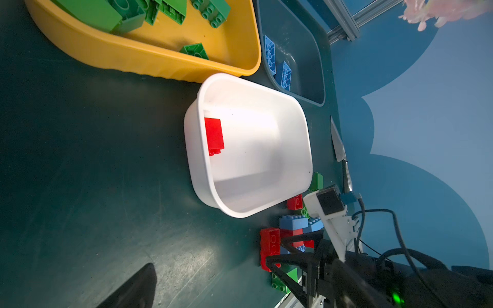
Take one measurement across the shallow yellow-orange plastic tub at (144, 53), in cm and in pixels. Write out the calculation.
Actual span ~ 22.4 cm
Edge pixels: (51, 41), (259, 41)
Span in the image = 259 - 51 = 208 px
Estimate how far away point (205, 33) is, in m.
0.27
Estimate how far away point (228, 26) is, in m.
0.28
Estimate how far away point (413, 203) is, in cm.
62.1
